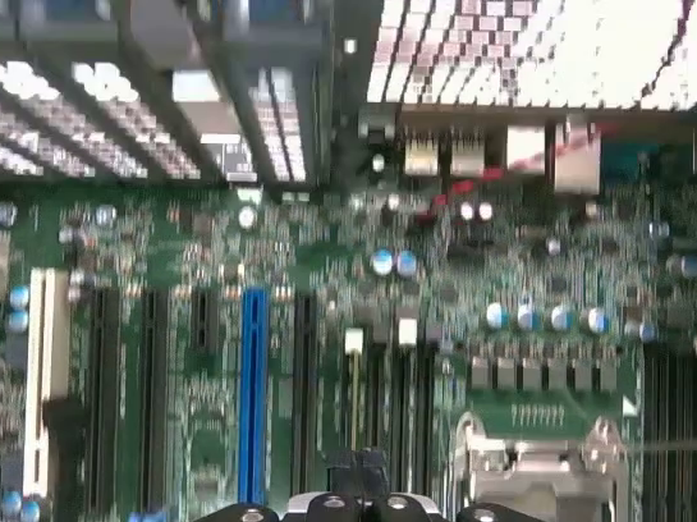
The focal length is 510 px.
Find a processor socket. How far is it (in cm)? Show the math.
Location: (569, 485)
Endpoints: (456, 478), (627, 485)
Size in the image = √((627 - 456)² + (485 - 478)²) = 171 px
Physical size ≈ 7.0 cm
Depth = focal length × physical size / size in the image = 510 × 7.0 / 171 = 20.9 cm
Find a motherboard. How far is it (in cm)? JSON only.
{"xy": [234, 338], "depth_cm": 20.6}
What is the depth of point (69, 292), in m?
0.196
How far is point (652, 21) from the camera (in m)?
0.120
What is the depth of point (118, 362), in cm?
20.5
